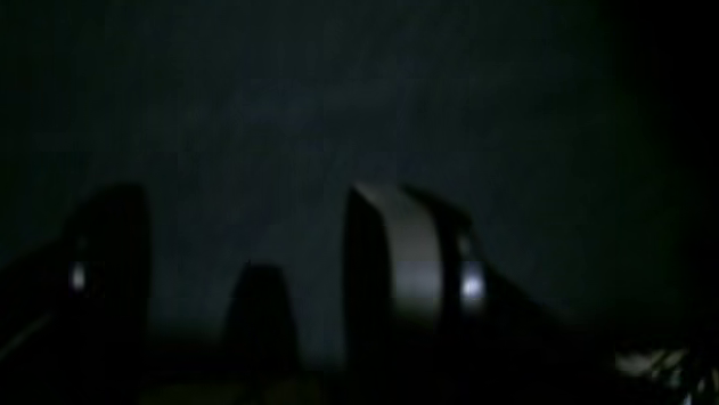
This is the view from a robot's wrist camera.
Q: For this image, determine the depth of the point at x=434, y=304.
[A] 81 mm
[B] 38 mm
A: A
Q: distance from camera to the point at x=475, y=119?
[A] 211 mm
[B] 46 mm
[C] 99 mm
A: A
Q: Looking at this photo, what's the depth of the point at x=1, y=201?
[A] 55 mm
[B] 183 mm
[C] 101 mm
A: B
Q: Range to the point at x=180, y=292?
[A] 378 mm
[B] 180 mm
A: B
